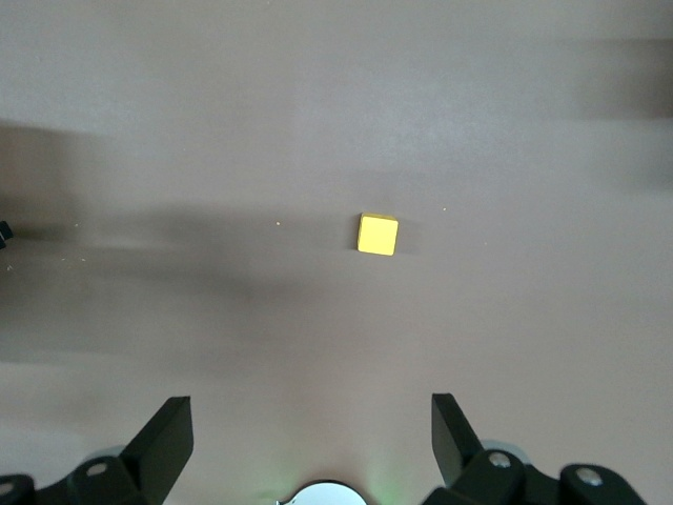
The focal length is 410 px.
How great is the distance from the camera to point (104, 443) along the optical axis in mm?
718

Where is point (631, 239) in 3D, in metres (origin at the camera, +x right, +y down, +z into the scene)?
(0.437, -0.022, 0.603)

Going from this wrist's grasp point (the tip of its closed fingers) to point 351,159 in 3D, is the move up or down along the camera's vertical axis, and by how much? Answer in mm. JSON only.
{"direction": "up", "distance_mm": 197}

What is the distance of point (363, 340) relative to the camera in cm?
65.5

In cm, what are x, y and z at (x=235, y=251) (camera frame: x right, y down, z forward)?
(-16.1, -0.3, 62.8)

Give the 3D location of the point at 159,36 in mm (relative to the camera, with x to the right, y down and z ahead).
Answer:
(-250, -302, 560)

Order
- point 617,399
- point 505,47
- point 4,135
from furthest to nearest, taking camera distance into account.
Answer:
point 617,399 → point 4,135 → point 505,47

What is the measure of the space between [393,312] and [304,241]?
0.180 m

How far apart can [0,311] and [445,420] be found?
31.42 inches

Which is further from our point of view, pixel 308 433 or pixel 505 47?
pixel 308 433

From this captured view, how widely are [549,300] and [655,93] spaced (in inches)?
12.67

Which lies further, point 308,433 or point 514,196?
point 308,433

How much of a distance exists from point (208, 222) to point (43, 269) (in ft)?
0.934

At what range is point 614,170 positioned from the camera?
1.909ft

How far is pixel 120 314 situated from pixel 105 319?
1.09 inches

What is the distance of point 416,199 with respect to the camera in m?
0.602

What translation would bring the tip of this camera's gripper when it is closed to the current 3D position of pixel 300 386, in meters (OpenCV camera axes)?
(-0.054, 0.161, 0.514)

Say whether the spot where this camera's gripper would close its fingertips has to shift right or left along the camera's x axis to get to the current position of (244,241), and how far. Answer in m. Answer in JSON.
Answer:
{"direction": "left", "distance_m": 0.134}

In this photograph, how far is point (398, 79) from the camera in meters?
0.564

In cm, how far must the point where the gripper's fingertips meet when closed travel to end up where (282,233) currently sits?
47.1

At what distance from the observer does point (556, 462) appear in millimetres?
696

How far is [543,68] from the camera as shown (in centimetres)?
55.4

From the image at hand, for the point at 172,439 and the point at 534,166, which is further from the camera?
the point at 534,166

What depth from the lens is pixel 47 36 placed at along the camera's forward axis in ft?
1.851

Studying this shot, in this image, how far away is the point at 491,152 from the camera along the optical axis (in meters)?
0.582

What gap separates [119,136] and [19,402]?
1.654 feet

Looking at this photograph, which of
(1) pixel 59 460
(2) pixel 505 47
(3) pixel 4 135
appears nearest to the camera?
(2) pixel 505 47
